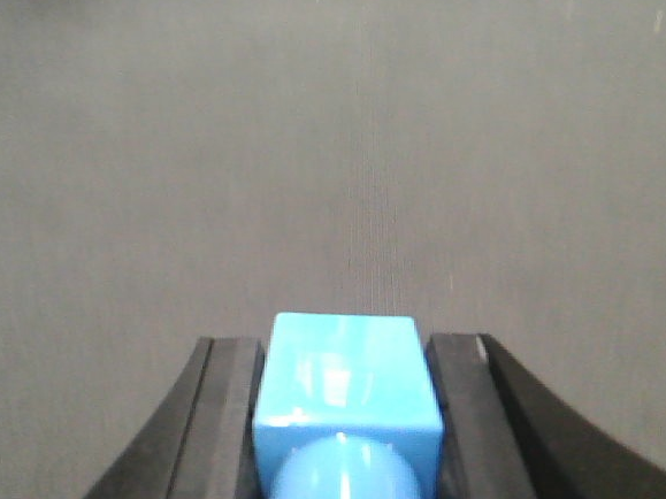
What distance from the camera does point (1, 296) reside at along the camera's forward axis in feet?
1.25

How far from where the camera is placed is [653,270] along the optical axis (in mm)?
376

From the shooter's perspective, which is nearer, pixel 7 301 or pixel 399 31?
pixel 7 301

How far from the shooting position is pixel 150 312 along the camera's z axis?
1.206 ft

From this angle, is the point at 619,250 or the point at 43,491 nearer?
the point at 43,491

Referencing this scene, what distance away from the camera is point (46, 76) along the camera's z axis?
0.58 m

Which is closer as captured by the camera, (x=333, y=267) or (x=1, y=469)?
(x=1, y=469)

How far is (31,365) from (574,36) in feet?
1.94

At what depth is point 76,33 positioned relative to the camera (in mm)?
648

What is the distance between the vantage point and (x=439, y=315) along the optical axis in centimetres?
36.0

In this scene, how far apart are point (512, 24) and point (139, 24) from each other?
0.43 m

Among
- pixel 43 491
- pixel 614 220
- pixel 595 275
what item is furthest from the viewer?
pixel 614 220

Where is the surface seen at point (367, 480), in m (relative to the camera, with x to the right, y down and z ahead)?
(0.005, 0.034, 0.086)

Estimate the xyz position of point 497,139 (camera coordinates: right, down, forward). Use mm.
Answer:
(141, -94, 484)

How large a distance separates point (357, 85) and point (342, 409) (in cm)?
49.3

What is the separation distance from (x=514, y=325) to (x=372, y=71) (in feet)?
1.06

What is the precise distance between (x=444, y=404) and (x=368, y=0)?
0.68m

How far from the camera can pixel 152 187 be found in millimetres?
454

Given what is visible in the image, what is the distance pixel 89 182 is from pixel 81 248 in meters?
0.08

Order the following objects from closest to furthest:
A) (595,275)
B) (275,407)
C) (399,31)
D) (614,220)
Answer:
(275,407) < (595,275) < (614,220) < (399,31)

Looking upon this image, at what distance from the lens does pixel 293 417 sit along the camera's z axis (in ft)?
0.31

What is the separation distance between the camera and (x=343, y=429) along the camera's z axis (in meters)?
0.09

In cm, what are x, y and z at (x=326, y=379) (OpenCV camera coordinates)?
(-0.1, 2.3, 10.2)
